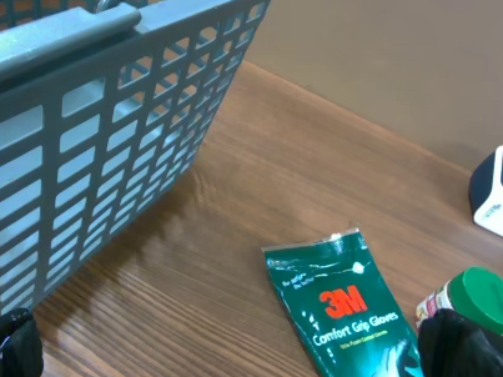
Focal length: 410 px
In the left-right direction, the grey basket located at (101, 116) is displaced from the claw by 7 cm to the left.
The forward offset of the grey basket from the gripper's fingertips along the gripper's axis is 13 cm.
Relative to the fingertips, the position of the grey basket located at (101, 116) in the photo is higher.
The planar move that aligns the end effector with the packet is 12 cm to the right and 24 cm down.
